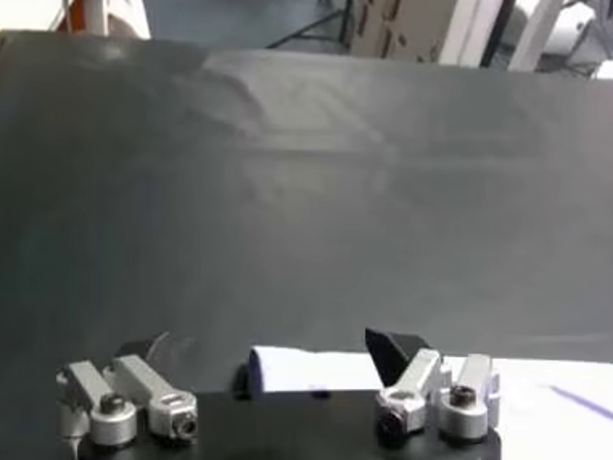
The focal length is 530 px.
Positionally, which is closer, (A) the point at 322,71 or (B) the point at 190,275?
(B) the point at 190,275

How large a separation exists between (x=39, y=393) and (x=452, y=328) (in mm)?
226

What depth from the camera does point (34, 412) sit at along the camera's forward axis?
25.0 centimetres

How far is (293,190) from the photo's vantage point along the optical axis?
387 mm

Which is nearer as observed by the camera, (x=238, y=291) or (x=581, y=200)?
(x=238, y=291)

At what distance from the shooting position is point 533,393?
0.287m

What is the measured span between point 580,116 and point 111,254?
421mm

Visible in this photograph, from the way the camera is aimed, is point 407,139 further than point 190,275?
Yes

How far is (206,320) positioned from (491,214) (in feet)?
0.709

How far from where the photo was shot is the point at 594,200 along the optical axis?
1.347 ft

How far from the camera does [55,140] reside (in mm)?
405

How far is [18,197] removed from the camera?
355 mm

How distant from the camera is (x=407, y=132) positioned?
454mm

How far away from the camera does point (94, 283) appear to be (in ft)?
1.015

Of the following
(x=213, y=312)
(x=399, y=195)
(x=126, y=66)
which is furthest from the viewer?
(x=126, y=66)

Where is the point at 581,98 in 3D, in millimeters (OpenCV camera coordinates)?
(256, -123, 520)

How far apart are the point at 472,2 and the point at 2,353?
1.318 m

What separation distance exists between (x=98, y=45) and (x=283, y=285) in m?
0.360

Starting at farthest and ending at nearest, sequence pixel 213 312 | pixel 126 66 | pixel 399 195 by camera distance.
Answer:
pixel 126 66 → pixel 399 195 → pixel 213 312

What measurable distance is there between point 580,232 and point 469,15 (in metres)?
1.089

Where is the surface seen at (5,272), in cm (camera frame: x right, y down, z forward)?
(-18.6, 2.6, 30.8)

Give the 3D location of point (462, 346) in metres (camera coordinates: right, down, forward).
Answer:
(0.085, 0.064, 0.304)

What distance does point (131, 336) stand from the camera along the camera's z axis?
286 mm
